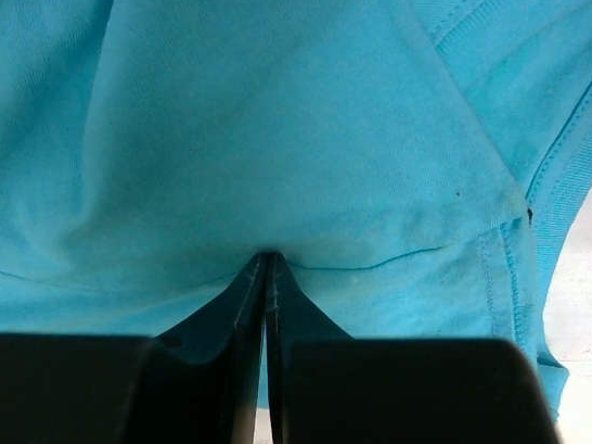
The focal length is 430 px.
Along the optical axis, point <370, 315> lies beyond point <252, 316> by 7 centimetres.
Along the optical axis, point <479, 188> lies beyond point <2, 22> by 4 centimetres.
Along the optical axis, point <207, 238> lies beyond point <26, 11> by 4 centimetres.
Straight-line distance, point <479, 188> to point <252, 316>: 8 centimetres.
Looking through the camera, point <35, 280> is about 14 centimetres away.
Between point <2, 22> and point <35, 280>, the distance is 8 centimetres.
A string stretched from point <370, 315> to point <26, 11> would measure 14 centimetres.
